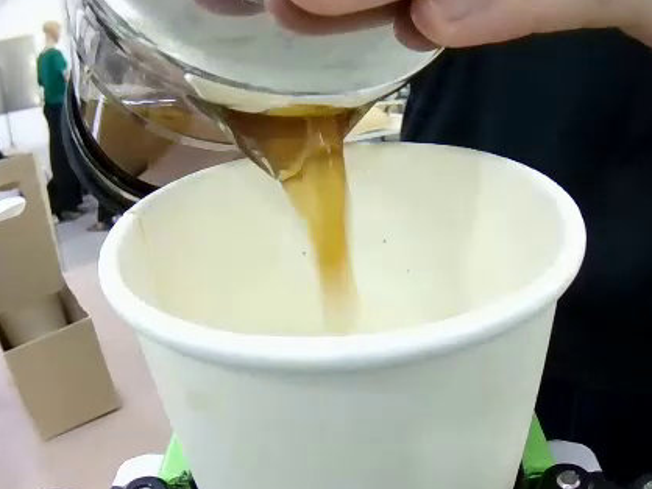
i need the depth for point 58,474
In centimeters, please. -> 38.7 cm
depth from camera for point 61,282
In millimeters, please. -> 510 mm
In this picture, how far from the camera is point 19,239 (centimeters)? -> 47.2 cm
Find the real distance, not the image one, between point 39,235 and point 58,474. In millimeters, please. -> 221 mm
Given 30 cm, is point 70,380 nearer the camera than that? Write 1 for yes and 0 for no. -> 0
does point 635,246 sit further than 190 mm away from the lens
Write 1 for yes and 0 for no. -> 1
